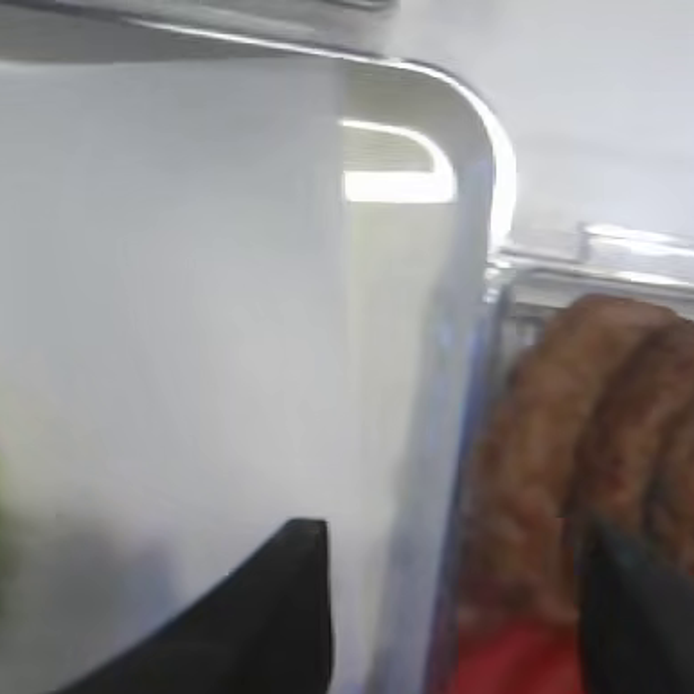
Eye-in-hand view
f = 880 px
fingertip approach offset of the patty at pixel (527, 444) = 0.085 m
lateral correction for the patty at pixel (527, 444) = right
